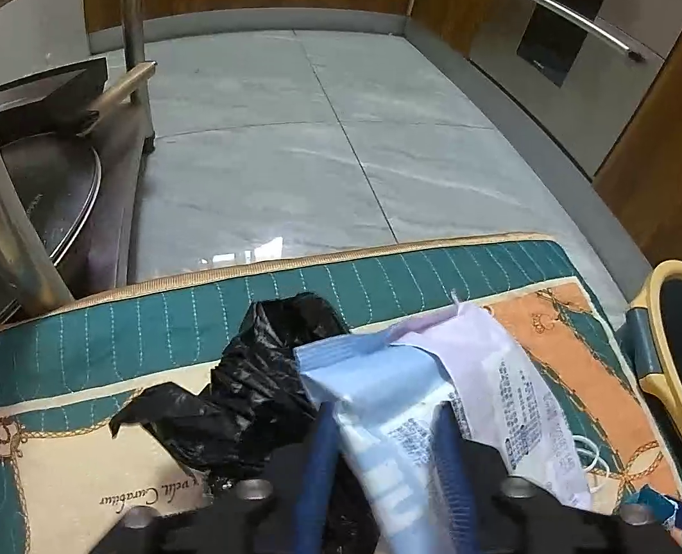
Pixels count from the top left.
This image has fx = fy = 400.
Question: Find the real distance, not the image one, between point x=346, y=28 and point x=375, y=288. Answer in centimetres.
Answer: The straight-line distance between point x=346, y=28 and point x=375, y=288 is 143.1 centimeters.

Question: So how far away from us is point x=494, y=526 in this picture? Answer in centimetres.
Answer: The camera sees point x=494, y=526 at a depth of 6.0 centimeters.

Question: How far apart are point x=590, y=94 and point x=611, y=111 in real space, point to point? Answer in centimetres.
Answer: Point x=611, y=111 lies at a distance from point x=590, y=94 of about 6.9 centimeters.

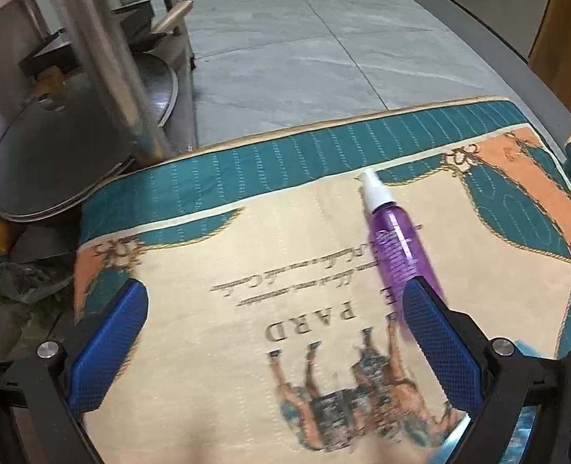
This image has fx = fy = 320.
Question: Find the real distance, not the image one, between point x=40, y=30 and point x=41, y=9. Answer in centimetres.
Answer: The straight-line distance between point x=40, y=30 and point x=41, y=9 is 5.7 centimeters.

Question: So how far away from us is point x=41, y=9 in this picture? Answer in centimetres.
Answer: The camera sees point x=41, y=9 at a depth of 44.8 centimeters.

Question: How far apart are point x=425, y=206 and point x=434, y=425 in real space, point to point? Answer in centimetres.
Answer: Point x=434, y=425 lies at a distance from point x=425, y=206 of about 17.4 centimeters.

